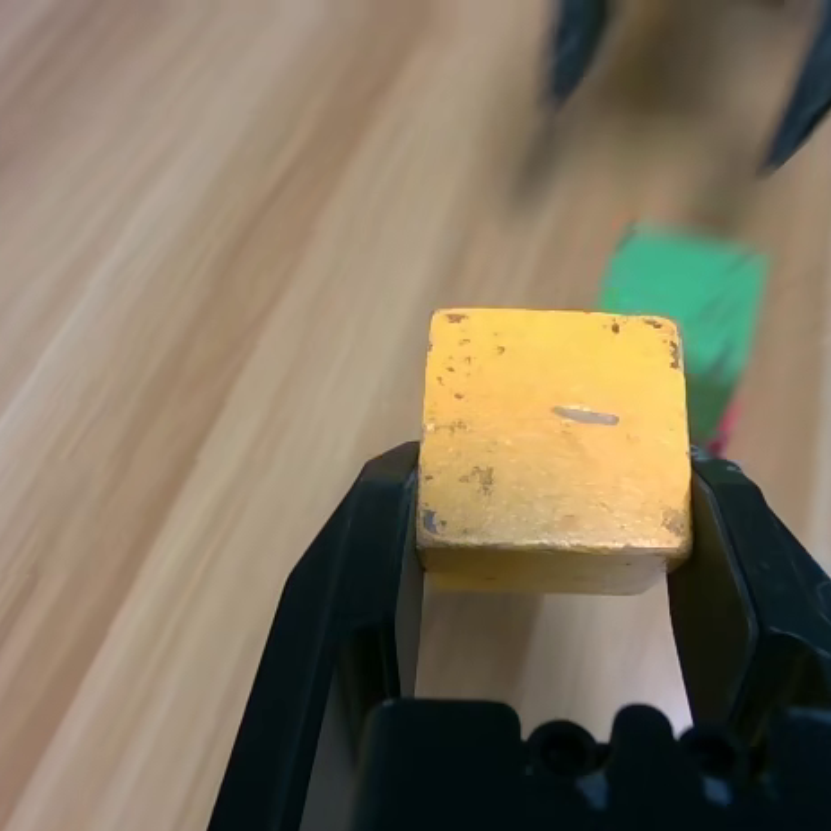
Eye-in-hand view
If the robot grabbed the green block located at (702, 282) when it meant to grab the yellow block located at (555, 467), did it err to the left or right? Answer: Right.
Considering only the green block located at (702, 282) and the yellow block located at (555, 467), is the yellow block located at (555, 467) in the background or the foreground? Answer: The foreground.
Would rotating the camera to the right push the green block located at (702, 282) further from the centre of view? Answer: No.
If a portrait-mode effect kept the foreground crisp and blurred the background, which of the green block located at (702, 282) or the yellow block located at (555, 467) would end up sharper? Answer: The yellow block.
